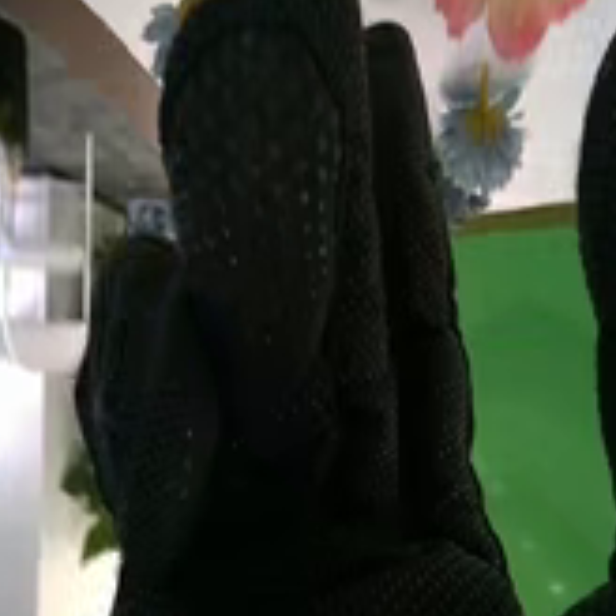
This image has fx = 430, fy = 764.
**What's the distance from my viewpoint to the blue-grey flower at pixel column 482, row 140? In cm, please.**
Roughly 17.2 centimeters.

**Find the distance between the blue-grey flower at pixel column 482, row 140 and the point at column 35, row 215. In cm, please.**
Around 290.9 centimeters, point to point.

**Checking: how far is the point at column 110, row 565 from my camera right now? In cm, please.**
Roughly 275.6 centimeters from the viewpoint.

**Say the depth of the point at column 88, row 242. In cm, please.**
Close to 251.2 centimeters.

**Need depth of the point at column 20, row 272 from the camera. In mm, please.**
Roughly 2460 millimeters.

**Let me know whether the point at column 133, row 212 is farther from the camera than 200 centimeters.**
Yes.

